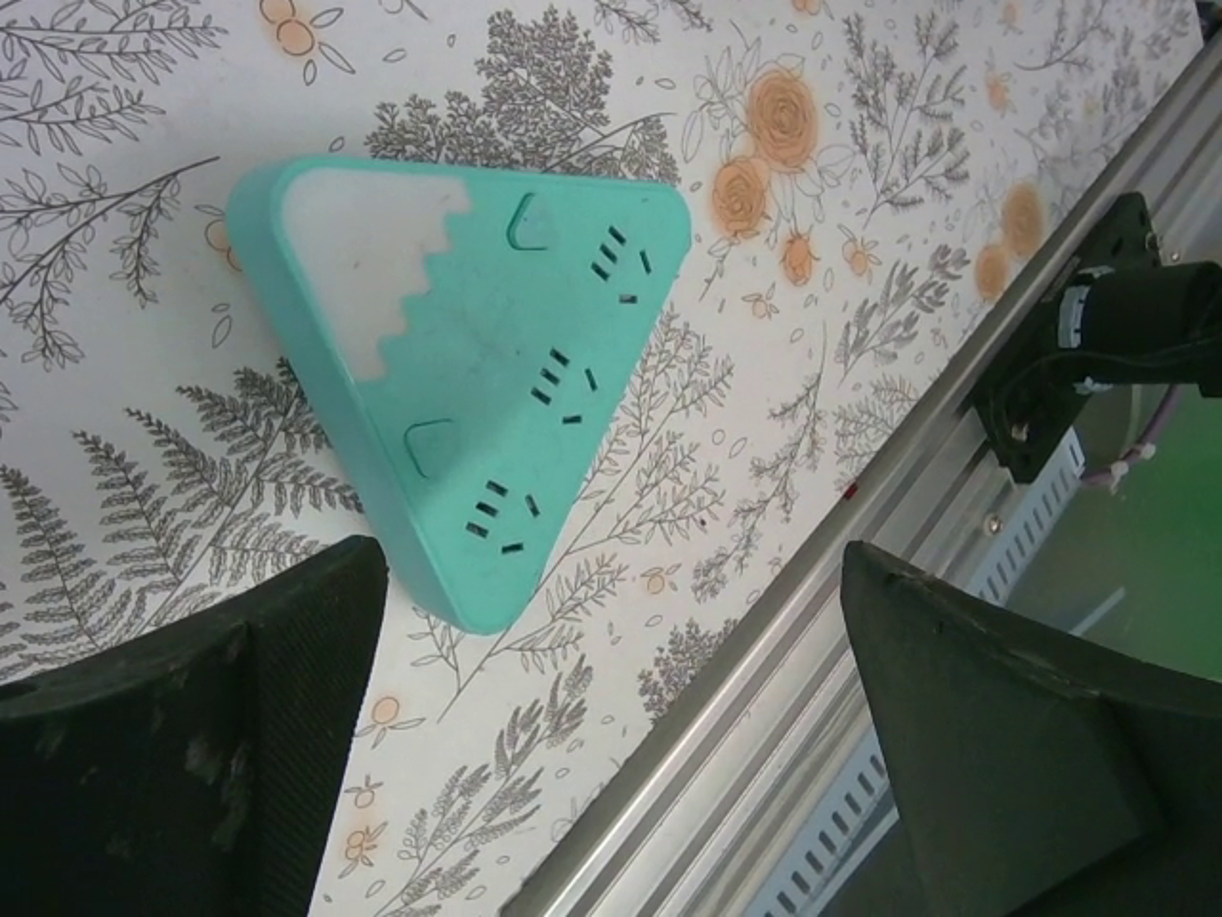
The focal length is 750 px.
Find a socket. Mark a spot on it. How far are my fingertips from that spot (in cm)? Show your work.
Where the fingertips would meet: pixel (610, 554), depth ≈ 14.9 cm
Socket: pixel (464, 314), depth ≈ 19.2 cm
Ahead = object depth − fingertip depth = 19.2 − 14.9 = 4.3 cm
Right of the fingertips ≈ -3.7 cm
Down from the fingertips ≈ -5.6 cm
Total distance = √(ahead² + right² + down²) = √(4.3² + (-3.7)² + (-5.6)²) = 8.0 cm
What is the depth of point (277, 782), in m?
0.103
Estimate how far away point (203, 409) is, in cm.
20.0
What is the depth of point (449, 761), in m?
0.246
